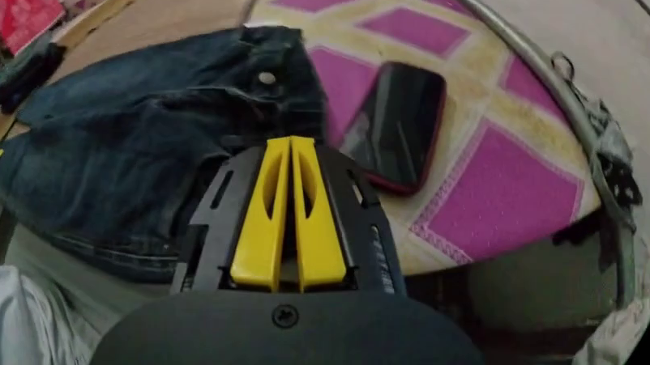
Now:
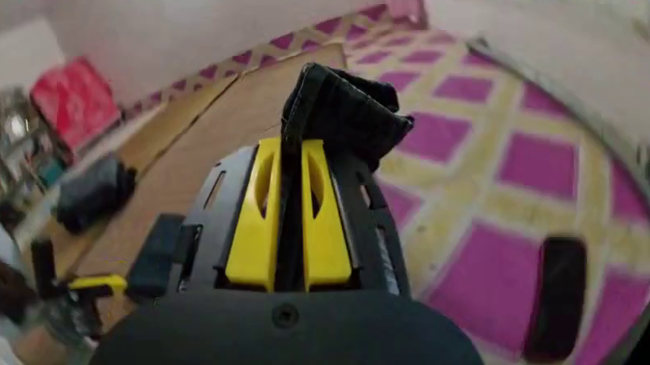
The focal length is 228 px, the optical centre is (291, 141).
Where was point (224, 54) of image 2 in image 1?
out of view
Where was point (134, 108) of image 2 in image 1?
[77, 6]
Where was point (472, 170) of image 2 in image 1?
[341, 21]
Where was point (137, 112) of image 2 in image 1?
[80, 10]
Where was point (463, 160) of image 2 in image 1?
[336, 15]
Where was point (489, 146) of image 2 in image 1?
[370, 11]
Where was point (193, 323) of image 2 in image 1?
on the gripper
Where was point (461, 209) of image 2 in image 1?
[313, 40]
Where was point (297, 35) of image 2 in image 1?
out of view
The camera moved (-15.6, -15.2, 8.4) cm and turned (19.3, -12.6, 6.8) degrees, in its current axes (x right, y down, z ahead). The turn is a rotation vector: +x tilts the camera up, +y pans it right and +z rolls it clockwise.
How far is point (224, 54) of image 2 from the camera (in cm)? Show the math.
Same point in image 1: out of view, so can't triangulate
Estimated depth ≈ 172.9 cm
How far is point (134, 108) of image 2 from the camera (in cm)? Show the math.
Same point in image 1: (77, 6)
Lens distortion: too large to triangulate
Estimated depth ≈ 212.4 cm
